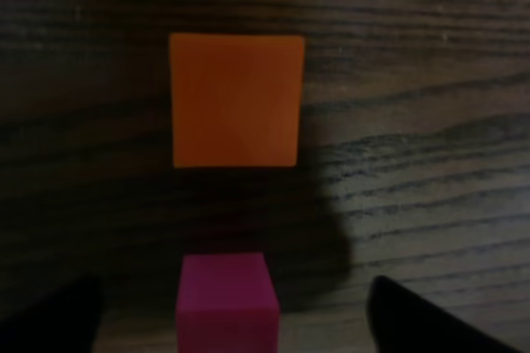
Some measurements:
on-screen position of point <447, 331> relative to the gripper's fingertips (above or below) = below
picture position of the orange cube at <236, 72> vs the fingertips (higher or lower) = higher
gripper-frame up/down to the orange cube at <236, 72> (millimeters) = up 65
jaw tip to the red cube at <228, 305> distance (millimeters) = 21
